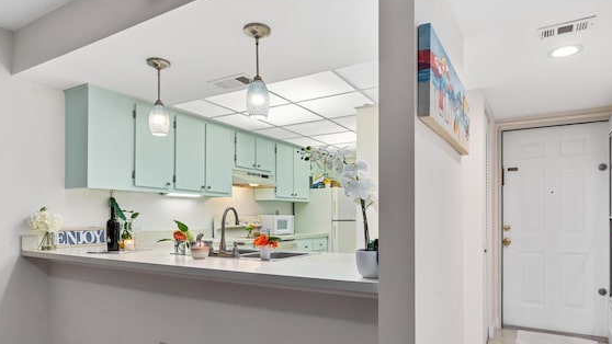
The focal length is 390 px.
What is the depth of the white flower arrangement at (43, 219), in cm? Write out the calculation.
Edges: (27, 221), (62, 221)
Actual span ~ 25.6 cm
Span in pixels = 62 - 27 = 35 px
Depth = focal length * actual span / span in pixels = 390 * 25.6 / 35 = 285.3 cm
